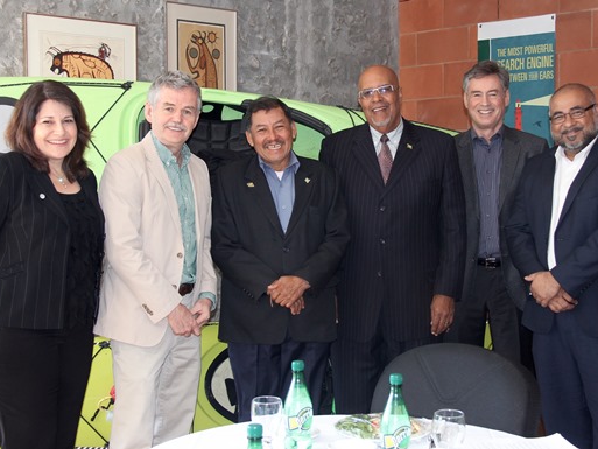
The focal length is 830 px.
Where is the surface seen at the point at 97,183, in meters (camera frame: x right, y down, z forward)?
(-0.69, -0.14, 2.88)

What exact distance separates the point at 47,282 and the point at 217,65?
233cm

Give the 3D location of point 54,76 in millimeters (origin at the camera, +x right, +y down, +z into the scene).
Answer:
(-1097, -664, 3750)

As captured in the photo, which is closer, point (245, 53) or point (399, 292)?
point (399, 292)

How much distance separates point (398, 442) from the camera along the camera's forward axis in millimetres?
1714

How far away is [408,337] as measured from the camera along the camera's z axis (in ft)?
9.87

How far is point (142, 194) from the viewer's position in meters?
2.73

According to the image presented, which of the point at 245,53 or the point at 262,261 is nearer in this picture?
the point at 262,261

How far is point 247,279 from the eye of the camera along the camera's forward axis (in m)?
2.88

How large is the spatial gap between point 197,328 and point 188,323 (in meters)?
0.07

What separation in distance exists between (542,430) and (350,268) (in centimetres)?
142

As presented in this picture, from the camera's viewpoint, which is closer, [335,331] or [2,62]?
[335,331]

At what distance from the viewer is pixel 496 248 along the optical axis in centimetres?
316

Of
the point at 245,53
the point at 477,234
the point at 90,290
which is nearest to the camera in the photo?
the point at 90,290

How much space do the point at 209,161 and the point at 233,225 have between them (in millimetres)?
560

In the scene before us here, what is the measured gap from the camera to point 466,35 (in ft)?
16.4

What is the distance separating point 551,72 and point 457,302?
1970 millimetres

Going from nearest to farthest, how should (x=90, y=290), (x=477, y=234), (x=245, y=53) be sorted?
(x=90, y=290) < (x=477, y=234) < (x=245, y=53)

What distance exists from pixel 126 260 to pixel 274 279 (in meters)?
0.53

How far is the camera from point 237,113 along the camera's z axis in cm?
387

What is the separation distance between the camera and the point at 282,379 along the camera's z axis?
3.00 meters

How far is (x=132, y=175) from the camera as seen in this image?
2.72 metres

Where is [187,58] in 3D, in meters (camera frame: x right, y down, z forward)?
(-0.59, -0.87, 4.38)
